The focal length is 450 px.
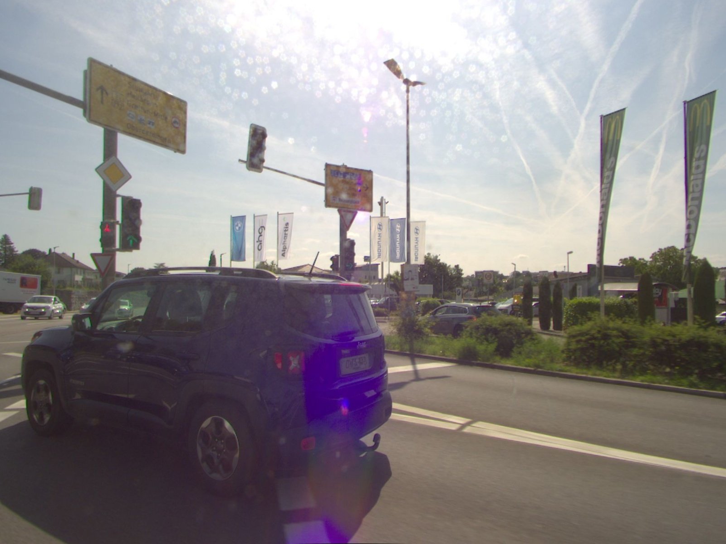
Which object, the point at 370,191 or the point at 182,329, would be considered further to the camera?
the point at 370,191

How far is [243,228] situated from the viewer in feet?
119

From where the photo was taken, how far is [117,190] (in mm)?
9806

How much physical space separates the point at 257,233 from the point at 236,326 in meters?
33.8

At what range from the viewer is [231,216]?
36.7 meters

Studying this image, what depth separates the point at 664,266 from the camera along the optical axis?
77.6 m

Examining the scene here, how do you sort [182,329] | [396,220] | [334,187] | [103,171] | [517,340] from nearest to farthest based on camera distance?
[182,329], [103,171], [517,340], [334,187], [396,220]

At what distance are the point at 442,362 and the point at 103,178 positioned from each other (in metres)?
8.64

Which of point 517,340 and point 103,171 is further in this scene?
point 517,340

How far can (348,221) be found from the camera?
16.2m

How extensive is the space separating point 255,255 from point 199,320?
108 feet

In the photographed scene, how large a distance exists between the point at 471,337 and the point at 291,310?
9.03 m

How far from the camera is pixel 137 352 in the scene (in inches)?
141

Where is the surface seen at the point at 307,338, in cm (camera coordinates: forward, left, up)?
(294, 37, -42)

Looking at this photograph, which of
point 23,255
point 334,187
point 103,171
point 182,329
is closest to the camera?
point 182,329

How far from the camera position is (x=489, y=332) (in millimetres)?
11394

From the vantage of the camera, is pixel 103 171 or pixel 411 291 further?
pixel 411 291

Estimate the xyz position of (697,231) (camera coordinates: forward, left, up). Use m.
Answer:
(16.93, -12.36, 1.41)

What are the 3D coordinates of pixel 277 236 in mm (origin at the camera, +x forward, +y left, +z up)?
(35554, 6870, 2709)

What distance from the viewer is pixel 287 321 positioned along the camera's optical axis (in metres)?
3.09

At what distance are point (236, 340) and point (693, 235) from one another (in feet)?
63.2

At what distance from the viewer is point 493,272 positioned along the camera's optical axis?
2382 centimetres

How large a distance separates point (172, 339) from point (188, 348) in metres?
0.23
